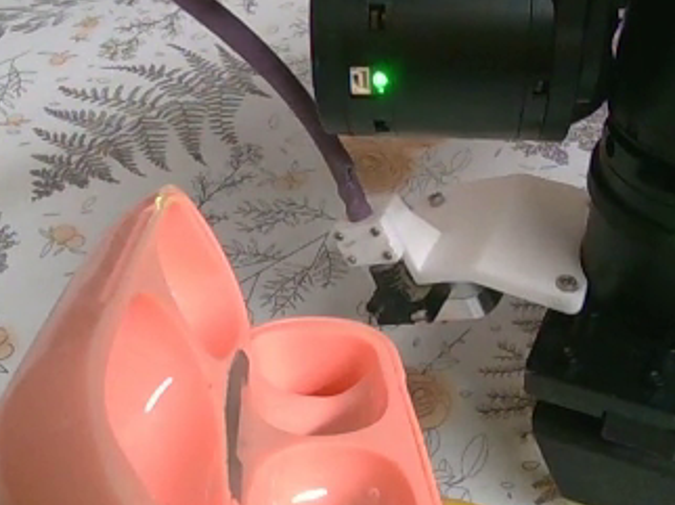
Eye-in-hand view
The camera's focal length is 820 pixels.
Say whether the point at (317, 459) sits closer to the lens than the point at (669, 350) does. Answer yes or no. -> Yes
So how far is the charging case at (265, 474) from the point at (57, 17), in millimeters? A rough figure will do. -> roughly 469mm
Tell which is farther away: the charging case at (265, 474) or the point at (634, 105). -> The point at (634, 105).
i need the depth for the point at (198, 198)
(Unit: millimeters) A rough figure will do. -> 388mm, roughly.
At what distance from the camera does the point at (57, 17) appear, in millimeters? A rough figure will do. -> Somewhere near 487mm.
